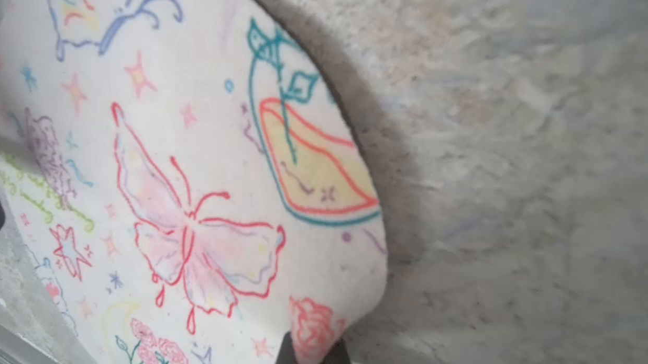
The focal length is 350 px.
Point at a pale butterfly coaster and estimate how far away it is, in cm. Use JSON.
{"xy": [191, 196], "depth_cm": 10.2}
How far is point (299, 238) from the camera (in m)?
0.090
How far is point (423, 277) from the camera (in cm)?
8.0
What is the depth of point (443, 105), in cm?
6.5
